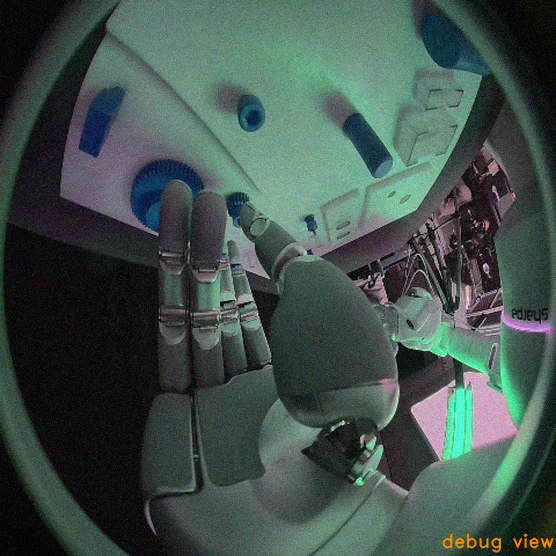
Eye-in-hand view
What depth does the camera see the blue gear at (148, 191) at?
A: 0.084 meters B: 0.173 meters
A
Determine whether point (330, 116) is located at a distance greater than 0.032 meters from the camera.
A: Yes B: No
A
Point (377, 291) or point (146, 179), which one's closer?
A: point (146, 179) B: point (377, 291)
A
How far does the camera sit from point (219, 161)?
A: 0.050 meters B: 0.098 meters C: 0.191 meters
B
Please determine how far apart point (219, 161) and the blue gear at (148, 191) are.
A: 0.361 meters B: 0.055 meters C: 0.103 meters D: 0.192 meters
B
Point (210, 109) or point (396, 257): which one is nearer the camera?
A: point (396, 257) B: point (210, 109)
B
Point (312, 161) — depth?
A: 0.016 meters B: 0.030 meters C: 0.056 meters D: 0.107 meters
D
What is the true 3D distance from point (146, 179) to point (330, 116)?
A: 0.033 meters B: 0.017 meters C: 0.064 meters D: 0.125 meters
D
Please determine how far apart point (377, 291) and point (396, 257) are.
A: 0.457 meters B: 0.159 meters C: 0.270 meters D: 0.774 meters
A
